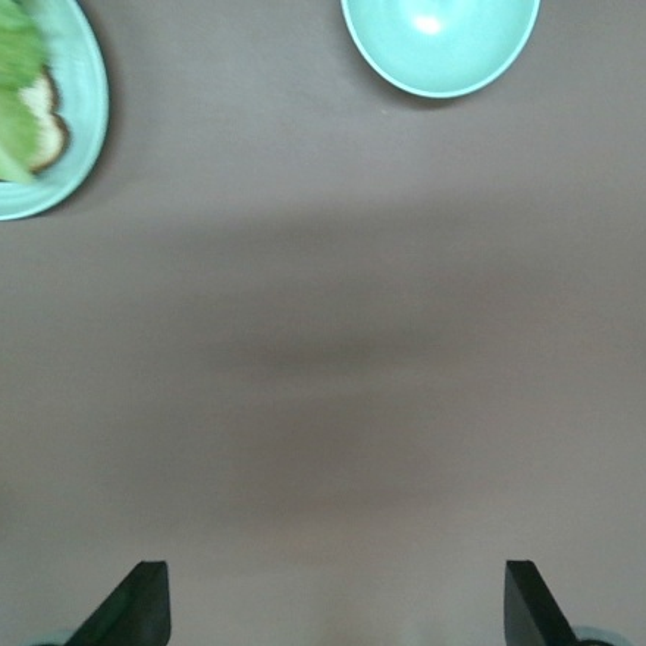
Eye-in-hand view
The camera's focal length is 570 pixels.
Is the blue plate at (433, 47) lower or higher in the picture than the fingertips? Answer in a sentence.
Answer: In the picture, the blue plate at (433, 47) appears higher than the fingertips.
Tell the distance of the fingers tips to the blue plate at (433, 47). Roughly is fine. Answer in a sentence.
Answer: The fingertips are 394 millimeters from the blue plate at (433, 47).
